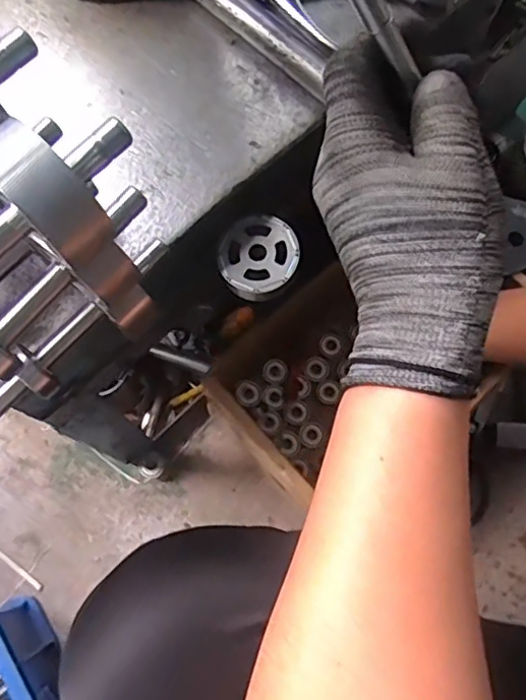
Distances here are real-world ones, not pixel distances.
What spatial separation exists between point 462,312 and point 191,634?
182 mm

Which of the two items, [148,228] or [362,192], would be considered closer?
[362,192]

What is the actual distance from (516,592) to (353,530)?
586 millimetres

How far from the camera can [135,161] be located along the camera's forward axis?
0.35 metres

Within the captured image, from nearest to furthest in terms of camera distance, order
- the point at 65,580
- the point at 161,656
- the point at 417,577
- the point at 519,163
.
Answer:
1. the point at 417,577
2. the point at 161,656
3. the point at 519,163
4. the point at 65,580

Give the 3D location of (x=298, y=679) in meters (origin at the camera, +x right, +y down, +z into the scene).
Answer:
(0.013, 0.121, 0.230)

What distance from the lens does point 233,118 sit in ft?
1.21

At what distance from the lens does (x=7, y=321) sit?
243 millimetres

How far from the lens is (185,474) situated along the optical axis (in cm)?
74.0

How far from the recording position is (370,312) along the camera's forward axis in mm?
269

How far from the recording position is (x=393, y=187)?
244 mm

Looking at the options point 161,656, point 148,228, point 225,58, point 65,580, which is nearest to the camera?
point 161,656

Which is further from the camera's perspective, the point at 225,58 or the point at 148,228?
the point at 225,58

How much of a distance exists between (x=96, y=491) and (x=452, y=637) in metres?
0.58

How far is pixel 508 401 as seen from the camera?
758mm

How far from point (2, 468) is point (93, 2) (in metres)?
0.56

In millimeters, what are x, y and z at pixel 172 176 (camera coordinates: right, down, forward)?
(-54, -104, 355)

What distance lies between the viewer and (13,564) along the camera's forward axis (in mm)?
716

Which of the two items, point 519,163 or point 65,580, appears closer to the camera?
point 519,163

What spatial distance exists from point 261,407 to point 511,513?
326 mm

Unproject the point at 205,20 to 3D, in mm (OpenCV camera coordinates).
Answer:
(-38, -217, 385)

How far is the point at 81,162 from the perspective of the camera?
20.1cm

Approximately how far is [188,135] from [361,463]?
0.744 ft
